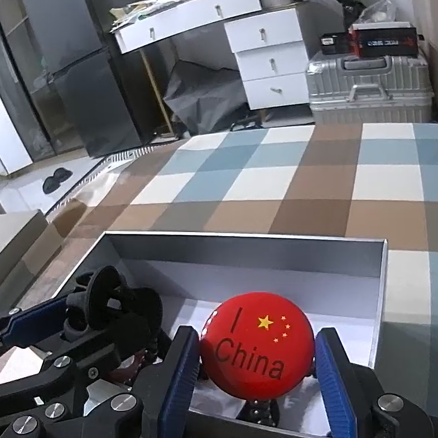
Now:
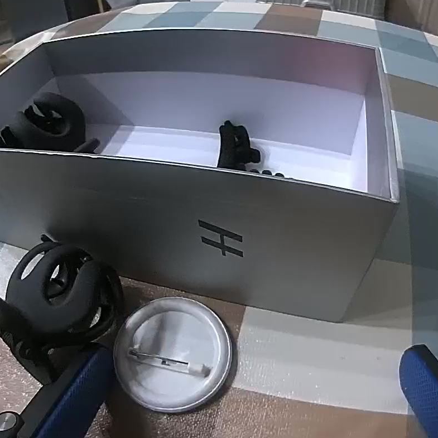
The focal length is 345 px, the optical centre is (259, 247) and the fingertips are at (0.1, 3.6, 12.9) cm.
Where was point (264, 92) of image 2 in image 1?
[295, 280]
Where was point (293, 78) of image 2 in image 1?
[317, 269]
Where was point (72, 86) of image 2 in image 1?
[139, 268]
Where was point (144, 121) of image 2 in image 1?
[204, 297]
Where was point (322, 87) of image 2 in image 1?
[343, 275]
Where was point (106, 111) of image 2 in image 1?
[172, 287]
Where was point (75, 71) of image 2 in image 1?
[139, 258]
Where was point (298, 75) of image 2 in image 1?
[320, 267]
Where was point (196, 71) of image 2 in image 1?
[238, 266]
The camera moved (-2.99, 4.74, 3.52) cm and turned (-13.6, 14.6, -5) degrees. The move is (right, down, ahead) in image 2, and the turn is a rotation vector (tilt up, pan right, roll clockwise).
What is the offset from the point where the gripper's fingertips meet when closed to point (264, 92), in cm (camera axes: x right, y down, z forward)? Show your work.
In image 1: (295, 280)
Lens distortion: too large to triangulate
Depth ≈ 15.4 cm
Right of the camera ≈ 0.2 cm
Down from the camera ≈ -7.5 cm
From the fingertips = (right, down, depth) − fingertips = (0.2, -7.5, 15.4) − (0.1, 3.6, 12.9) = (0.1, -11.1, 2.5) cm
Would the fingertips close on that exact spot? no
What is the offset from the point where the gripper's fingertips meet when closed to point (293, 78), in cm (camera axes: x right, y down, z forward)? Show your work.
In image 1: (317, 269)
Lens distortion: too large to triangulate
Depth ≈ 14.4 cm
Right of the camera ≈ 1.6 cm
Down from the camera ≈ -7.8 cm
From the fingertips = (right, down, depth) − fingertips = (1.6, -7.8, 14.4) − (0.1, 3.6, 12.9) = (1.5, -11.4, 1.5) cm
Would the fingertips close on that exact spot? no
